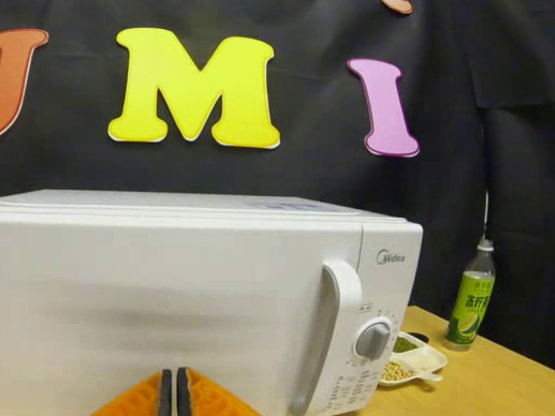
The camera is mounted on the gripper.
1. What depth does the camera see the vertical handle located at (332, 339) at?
about 23.5cm
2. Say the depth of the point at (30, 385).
about 18.2cm
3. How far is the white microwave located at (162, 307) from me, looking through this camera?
about 21.2cm
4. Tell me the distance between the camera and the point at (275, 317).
about 24.4cm
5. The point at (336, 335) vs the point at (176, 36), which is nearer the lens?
the point at (336, 335)
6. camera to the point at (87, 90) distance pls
about 53.8cm
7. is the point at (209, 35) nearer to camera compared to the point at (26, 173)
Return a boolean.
false
